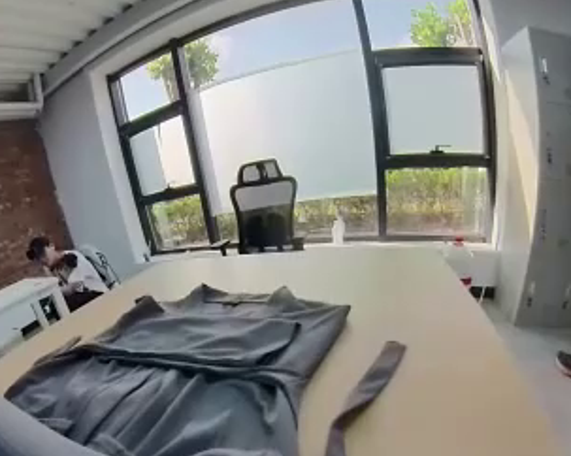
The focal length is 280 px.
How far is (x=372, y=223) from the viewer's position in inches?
102.32

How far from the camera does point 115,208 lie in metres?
2.94

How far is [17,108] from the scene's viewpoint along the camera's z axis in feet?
8.07

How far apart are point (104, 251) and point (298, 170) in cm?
246.5

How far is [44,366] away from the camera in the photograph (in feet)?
1.13

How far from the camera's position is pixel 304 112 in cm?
258.1

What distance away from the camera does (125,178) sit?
3048mm

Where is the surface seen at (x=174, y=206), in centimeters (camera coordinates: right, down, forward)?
(-122.7, -28.6, 312.7)

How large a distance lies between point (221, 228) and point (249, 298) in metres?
2.53

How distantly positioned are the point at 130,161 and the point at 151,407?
3381 millimetres

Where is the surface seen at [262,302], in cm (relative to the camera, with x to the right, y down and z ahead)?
(-4.4, 14.7, 55.7)

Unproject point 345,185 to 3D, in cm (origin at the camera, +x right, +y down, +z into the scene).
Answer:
(52.6, -38.0, 259.9)

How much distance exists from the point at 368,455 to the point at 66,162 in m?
4.03

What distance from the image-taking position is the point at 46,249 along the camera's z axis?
1.79 meters

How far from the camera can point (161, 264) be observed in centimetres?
104.7

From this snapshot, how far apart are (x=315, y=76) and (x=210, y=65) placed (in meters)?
1.01

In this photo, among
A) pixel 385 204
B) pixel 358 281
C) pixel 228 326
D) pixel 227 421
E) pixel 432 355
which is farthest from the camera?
pixel 385 204

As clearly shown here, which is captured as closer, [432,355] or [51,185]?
[432,355]

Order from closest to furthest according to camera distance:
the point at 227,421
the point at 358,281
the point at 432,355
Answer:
the point at 227,421 < the point at 432,355 < the point at 358,281

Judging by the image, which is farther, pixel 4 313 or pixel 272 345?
pixel 4 313

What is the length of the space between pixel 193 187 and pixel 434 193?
2.26 meters

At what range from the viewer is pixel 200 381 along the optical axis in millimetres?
308
